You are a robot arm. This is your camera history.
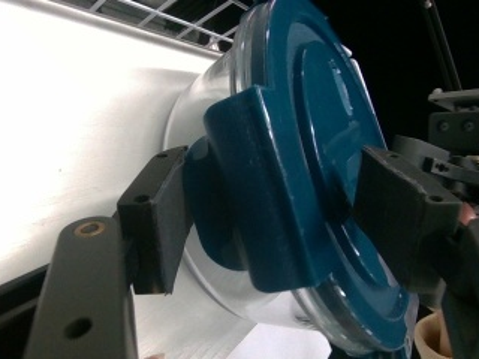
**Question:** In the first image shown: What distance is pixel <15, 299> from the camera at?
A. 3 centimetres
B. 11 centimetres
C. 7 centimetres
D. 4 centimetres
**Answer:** C.

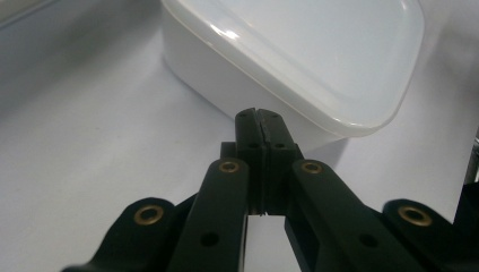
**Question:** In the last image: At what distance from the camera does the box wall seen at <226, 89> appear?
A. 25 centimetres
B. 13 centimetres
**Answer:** B.

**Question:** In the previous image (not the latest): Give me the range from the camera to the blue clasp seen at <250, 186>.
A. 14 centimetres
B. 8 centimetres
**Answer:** B.

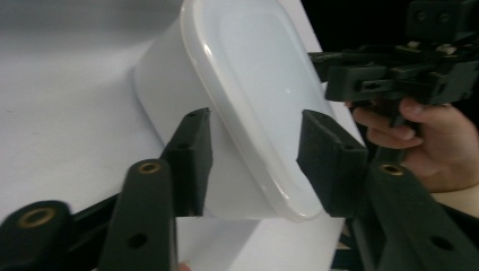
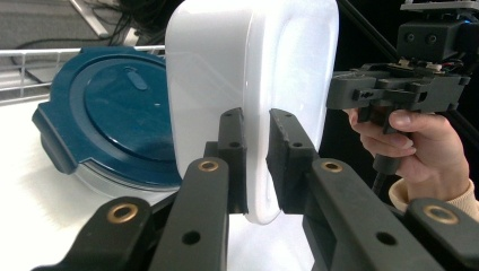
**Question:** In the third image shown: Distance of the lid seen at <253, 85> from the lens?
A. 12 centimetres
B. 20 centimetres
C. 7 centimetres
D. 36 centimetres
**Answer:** A.

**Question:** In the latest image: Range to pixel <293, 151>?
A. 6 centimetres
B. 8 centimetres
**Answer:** B.

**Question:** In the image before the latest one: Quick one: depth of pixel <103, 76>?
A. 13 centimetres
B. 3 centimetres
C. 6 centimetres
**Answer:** A.

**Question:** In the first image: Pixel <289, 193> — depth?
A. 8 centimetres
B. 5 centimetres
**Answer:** A.

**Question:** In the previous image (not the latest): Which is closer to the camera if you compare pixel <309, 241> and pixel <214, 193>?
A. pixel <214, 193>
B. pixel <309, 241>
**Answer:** A.

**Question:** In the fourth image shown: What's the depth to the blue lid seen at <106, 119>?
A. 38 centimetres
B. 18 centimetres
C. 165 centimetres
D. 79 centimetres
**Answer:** B.

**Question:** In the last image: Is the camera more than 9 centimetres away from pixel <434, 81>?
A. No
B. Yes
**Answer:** B.

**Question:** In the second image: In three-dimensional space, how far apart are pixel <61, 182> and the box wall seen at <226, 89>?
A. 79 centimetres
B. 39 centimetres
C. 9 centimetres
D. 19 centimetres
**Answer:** C.

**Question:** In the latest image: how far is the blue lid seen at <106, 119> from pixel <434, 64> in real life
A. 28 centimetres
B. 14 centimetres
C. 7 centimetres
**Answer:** A.

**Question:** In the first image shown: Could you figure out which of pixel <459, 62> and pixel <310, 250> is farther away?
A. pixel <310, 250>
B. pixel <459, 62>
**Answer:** B.

